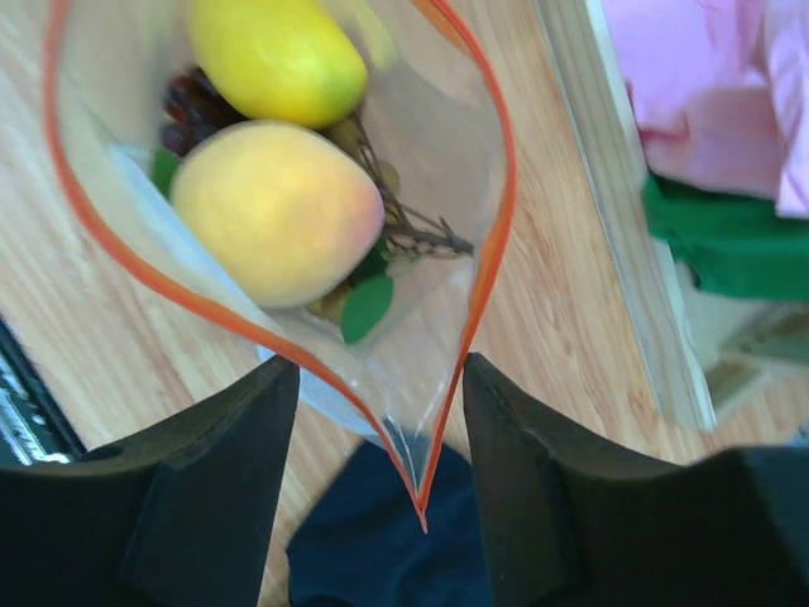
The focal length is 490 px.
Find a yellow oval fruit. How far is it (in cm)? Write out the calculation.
Location: (273, 199)
Edge pixels: (217, 261), (340, 150)
Size in the image = sqrt((340 - 217)^2 + (261 - 150)^2) = 166 px
Physical size: about 6.8 cm
Depth = focal length * physical size / size in the image = 490 * 6.8 / 166 = 20.1 cm
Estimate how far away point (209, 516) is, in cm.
8.1
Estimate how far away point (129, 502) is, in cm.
5.7
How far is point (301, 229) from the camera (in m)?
0.192
